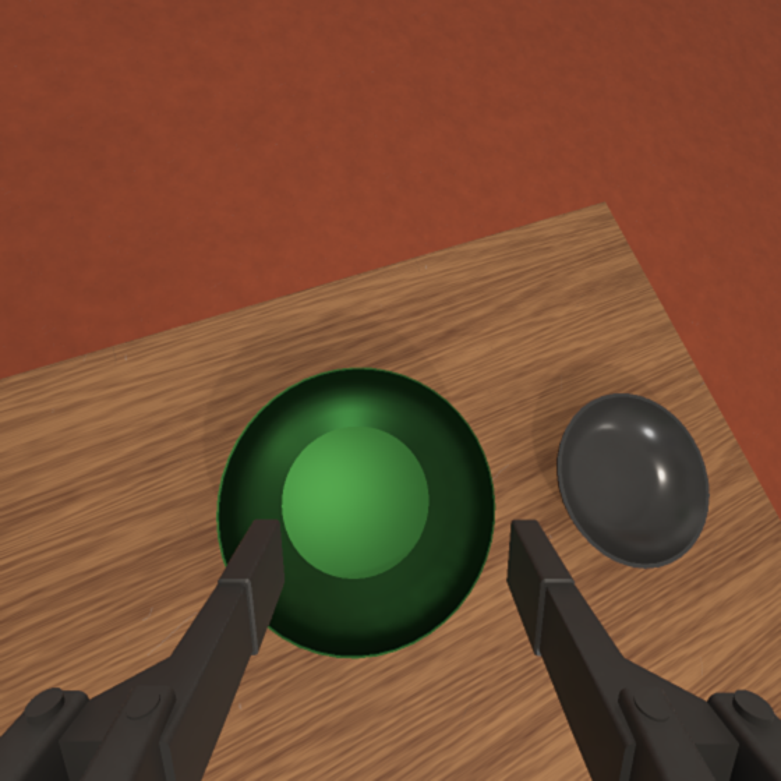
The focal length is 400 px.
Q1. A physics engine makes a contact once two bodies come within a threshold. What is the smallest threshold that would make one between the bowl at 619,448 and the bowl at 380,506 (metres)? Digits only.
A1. 0.059

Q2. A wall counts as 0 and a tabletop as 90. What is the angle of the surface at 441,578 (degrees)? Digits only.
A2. 44

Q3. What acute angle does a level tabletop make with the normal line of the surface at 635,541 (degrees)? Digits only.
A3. 50

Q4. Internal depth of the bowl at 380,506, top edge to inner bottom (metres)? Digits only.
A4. 0.038

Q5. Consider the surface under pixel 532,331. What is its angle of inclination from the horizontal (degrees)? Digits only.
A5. 0

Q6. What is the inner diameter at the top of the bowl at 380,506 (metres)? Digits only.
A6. 0.164

